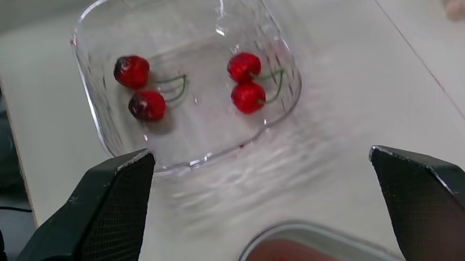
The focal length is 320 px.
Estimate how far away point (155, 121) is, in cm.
28.2
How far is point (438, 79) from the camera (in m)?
0.317
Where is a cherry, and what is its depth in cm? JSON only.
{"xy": [132, 68], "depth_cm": 28.7}
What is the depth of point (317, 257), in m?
0.240
